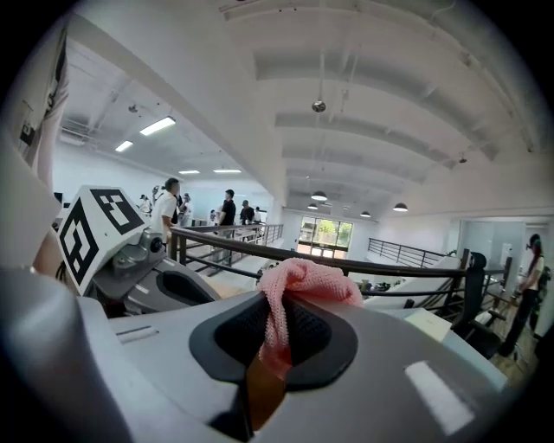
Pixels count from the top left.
Quick one: depth of the spot at column 301, row 118?
Answer: 2.70m
How much extra depth does the spot at column 205, row 197 have over the spot at column 270, row 151?
Answer: 2.89m
does the spot at column 263, row 105 sit closer to the lens than the spot at column 337, row 217 does
Answer: Yes
in the picture how much farther away the spot at column 341, row 246 is than the spot at column 206, row 145
Answer: 2.17m
